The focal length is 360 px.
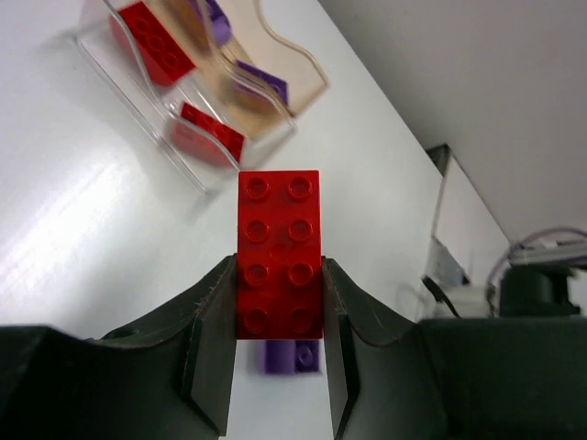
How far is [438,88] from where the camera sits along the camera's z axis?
0.585 m

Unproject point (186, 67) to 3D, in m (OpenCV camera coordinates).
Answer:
(-0.092, -0.128, 0.299)

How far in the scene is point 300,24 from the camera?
0.460m

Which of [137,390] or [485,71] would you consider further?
[485,71]

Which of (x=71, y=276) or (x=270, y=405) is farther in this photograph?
(x=270, y=405)

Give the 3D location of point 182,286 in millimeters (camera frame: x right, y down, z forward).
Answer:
(-91, 52, 283)

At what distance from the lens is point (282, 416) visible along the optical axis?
1.044 feet

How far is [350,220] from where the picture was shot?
44.3 cm

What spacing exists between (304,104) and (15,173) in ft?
0.756

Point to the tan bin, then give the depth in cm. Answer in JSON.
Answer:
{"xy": [292, 74], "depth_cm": 37.4}

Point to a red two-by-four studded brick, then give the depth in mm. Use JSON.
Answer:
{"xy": [280, 240], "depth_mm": 130}

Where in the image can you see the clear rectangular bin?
[138, 96]

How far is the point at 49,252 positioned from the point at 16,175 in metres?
0.053

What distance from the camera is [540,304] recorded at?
0.400 metres

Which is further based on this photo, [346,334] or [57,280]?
[57,280]

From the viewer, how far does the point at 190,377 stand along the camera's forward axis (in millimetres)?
74

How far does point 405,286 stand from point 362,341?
0.459 meters

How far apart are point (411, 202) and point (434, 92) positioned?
196mm

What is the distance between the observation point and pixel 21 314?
213mm

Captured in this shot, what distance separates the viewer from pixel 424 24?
520mm
